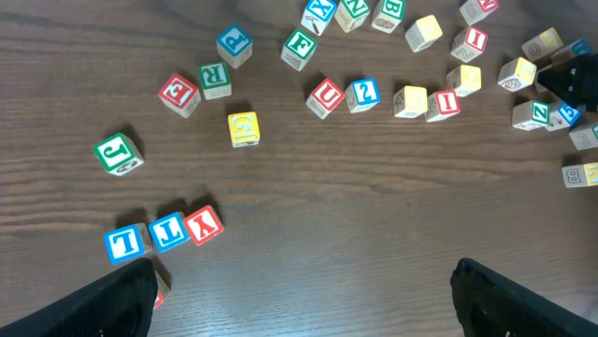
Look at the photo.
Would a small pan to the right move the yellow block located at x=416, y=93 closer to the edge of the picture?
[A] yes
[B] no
B
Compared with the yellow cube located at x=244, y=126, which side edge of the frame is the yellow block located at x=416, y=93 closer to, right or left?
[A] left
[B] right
B
